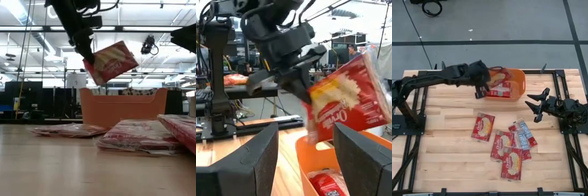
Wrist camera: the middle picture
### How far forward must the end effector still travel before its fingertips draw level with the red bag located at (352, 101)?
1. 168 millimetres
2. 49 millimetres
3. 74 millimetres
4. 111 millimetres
1

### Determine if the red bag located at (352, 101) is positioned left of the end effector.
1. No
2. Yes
1

